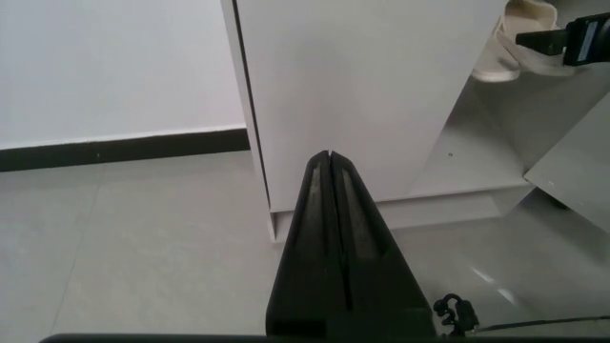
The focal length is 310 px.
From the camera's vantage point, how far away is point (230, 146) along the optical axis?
0.687m

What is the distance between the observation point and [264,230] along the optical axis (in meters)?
0.607

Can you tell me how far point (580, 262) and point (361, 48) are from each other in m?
0.640

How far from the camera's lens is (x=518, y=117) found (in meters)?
0.526

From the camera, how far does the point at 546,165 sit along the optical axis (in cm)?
47.8

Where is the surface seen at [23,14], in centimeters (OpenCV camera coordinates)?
(-39.9, -22.9, 44.7)

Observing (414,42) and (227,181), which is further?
(227,181)

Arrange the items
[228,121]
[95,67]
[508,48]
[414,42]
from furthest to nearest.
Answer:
[228,121] > [95,67] > [508,48] > [414,42]

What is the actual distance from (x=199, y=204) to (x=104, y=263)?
19.5 centimetres

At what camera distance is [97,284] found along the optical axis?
542 millimetres

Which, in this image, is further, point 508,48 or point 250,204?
point 250,204

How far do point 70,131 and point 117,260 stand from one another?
275mm

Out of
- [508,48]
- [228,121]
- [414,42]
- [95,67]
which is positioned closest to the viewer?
[414,42]

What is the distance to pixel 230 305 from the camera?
0.528 m

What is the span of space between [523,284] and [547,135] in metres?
0.277

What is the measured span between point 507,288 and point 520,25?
439 mm

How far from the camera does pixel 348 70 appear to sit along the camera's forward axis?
0.291 metres

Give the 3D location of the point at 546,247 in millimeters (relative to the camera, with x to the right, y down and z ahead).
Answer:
(482, 144, 602)

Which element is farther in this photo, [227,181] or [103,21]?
[227,181]

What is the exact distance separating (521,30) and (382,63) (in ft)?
0.829

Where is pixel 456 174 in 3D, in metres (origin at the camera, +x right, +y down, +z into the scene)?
(0.262, 0.001, 0.524)

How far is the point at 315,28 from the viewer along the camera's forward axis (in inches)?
9.95

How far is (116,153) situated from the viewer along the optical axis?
658mm
